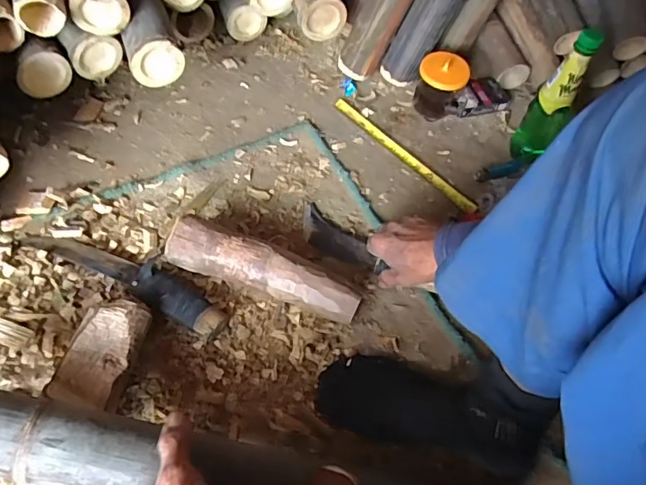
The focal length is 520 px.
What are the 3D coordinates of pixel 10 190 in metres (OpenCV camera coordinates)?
(-0.439, -0.073, 0.724)

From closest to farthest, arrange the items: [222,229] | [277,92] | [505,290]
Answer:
1. [505,290]
2. [222,229]
3. [277,92]

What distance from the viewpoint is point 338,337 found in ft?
2.155

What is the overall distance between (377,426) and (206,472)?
0.640 feet

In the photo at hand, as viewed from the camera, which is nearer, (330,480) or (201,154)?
(330,480)

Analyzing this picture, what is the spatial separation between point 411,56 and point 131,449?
2.277ft

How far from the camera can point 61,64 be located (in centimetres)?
71.8

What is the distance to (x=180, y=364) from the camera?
616 mm

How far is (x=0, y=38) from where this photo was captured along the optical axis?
67.3cm

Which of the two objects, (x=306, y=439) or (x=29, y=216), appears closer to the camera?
(x=306, y=439)

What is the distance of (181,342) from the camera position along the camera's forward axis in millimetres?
630

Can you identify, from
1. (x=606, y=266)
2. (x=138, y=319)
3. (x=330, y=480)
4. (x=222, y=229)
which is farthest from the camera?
(x=222, y=229)

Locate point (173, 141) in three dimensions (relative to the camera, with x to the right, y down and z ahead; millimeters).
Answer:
(-231, -155, 797)

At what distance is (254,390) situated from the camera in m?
0.611

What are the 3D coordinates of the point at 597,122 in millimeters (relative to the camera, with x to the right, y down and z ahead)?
(158, -69, 297)

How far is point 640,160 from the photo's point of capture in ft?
0.882

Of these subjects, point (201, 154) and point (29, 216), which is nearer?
point (29, 216)

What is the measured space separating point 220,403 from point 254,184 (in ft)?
1.048

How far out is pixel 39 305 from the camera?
2.075ft

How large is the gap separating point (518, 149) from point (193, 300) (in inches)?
21.85

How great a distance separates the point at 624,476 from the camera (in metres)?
0.317

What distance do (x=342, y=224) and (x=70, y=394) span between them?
40.2 cm

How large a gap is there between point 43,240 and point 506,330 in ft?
1.895
